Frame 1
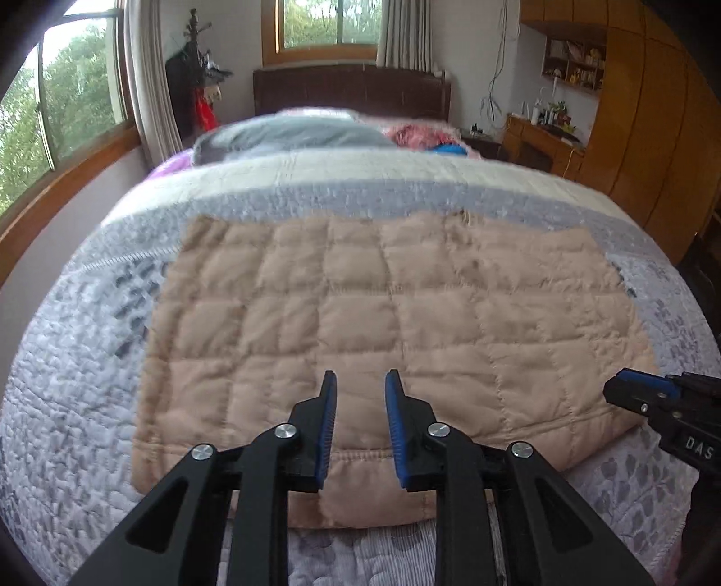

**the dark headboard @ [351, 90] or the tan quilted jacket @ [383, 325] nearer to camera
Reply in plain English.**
The tan quilted jacket.

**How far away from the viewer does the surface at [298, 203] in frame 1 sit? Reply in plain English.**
About 14.8 inches.

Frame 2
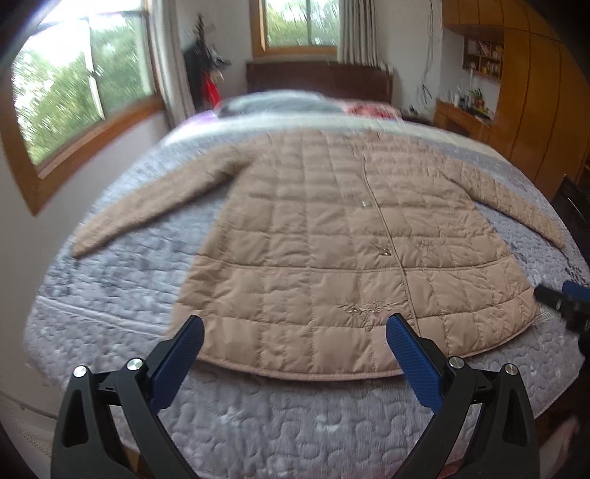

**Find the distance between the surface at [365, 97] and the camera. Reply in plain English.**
Somewhere near 85.0 inches.

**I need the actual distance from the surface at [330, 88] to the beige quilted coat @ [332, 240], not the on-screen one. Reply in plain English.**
It comes to 105.6 inches.

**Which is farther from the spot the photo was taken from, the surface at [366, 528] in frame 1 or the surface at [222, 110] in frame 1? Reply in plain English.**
The surface at [222, 110] in frame 1 is more distant.

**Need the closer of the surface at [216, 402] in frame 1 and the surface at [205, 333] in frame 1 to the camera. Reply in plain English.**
It looks like the surface at [216, 402] in frame 1 is nearer.

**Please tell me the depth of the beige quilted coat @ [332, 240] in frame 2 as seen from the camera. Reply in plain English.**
11.3 inches, roughly.

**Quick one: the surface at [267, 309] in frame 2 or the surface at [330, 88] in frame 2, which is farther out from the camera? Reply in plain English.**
Looks like the surface at [330, 88] in frame 2.

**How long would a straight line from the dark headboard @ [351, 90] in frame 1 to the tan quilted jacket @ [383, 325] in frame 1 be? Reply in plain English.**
Approximately 99.6 inches.

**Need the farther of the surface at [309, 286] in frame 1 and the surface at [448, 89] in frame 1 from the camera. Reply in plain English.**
The surface at [448, 89] in frame 1, I'd say.

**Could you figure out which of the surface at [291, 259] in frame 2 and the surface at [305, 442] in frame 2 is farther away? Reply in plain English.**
Probably the surface at [291, 259] in frame 2.

